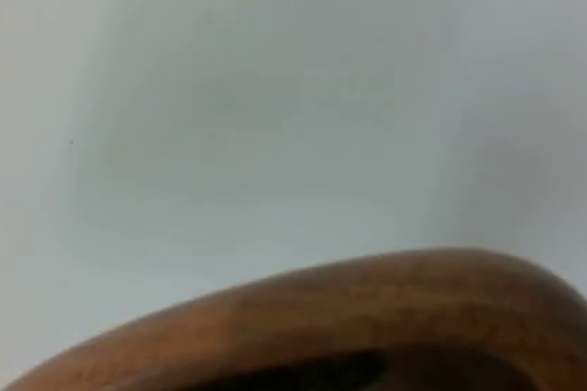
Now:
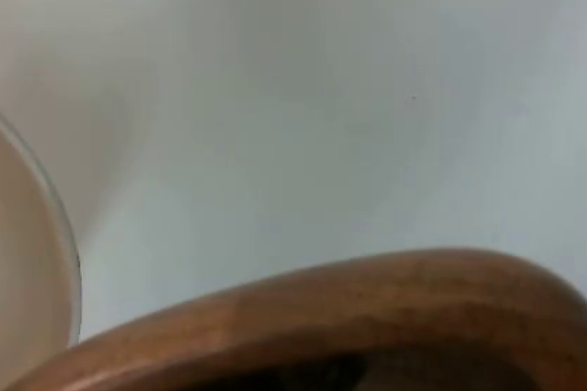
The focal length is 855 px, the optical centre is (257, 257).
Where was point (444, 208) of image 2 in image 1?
[155, 282]
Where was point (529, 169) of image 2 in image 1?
[259, 194]
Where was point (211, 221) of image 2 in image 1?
out of view
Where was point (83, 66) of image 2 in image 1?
out of view
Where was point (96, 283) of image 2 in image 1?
out of view
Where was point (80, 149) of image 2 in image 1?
out of view
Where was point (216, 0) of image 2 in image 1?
out of view
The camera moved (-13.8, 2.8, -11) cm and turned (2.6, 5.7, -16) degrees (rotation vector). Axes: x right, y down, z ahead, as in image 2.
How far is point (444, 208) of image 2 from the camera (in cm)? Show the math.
Same point in image 1: (155, 282)
Lens distortion: small
Corrected for the turn = (155, 282) rotated by (-2.6, -5.7, 16) degrees = (60, 280)
Parallax in x = 60 − 444 = -384 px
Pixels from centre = 60 − 257 = -197 px
Depth = (focal length × move right − pixels from centre × move ahead) ÷ parallax = (855 × (-13.8) − (-197) × (-11)) ÷ (-384) = (-11799 − 2167) ÷ (-384) = -13966 ÷ (-384) = 36.4 cm
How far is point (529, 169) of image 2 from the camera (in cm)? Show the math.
Same point in image 1: (259, 194)
Lens distortion: small
Corrected for the turn = (259, 194) rotated by (-2.6, -5.7, 16) degrees = (187, 223)
Parallax in x = 187 − 529 = -342 px
Pixels from centre = 187 − 257 = -70 px
Depth = (focal length × move right − pixels from centre × move ahead) ÷ parallax = (855 × (-13.8) − (-70) × (-11)) ÷ (-342) = (-11799 − 770) ÷ (-342) = -12569 ÷ (-342) = 36.8 cm
